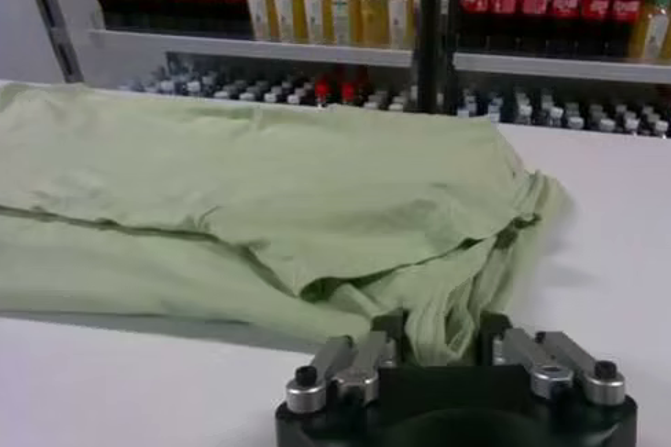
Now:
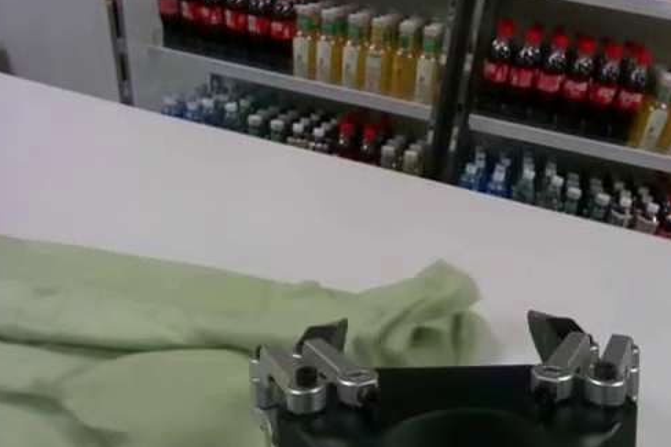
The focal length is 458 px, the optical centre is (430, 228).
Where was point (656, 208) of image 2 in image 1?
[665, 125]
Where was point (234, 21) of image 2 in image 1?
out of view
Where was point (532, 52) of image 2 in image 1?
out of view
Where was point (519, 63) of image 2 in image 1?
out of view
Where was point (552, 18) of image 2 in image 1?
out of view
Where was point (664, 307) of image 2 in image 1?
out of view
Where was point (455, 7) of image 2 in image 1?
out of view
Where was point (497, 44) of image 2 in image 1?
out of view
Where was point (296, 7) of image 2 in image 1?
out of view
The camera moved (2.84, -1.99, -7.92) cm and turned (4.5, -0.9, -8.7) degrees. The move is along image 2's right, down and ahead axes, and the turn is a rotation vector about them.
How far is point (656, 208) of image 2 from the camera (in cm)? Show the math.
In image 1: (665, 125)
Lens distortion: small
Corrected for the turn = (665, 125) rotated by (-4.5, 0.9, 8.7) degrees = (682, 198)
Shift in x = 682 - 656 = 26 px
Pixels from centre = 682 - 430 = 252 px
Depth = (focal length * move right - pixels from centre * move ahead) / shift = (458 * 2.84 - 252 * (-7.92)) / 26 = (1300.72 - (-1995.84)) / 26 = 3296.56 / 26 = 126.8 cm
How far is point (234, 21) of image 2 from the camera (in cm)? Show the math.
In image 1: out of view, so can't triangulate
Depth ~ 128.8 cm
